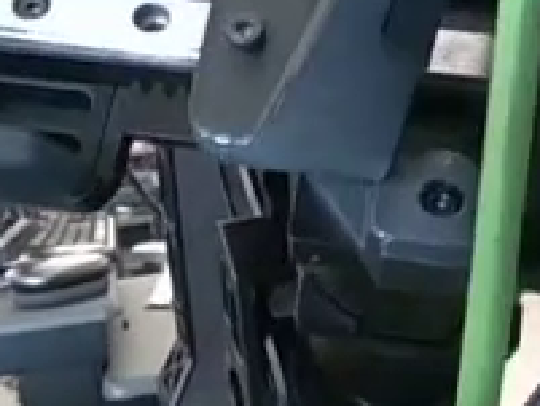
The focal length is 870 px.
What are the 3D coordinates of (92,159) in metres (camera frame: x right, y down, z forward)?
(-0.029, -0.007, 0.150)

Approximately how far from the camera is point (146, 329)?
1.054 meters

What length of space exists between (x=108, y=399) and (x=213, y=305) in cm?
43.5

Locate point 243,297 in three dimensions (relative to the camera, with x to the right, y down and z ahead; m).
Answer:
(-0.008, 0.031, 0.280)

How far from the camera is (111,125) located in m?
0.151

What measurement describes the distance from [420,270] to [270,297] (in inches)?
5.63

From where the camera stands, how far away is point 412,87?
0.118 metres

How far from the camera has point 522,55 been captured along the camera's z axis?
0.304 ft

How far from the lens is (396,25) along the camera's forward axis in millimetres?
112

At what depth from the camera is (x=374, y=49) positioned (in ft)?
0.374

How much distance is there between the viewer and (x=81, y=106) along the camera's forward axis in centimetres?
15.4

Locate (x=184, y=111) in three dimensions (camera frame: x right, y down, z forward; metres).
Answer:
(-0.014, -0.015, 0.150)

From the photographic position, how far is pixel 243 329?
0.279 m

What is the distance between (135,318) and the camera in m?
1.101

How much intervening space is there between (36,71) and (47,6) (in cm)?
1.1
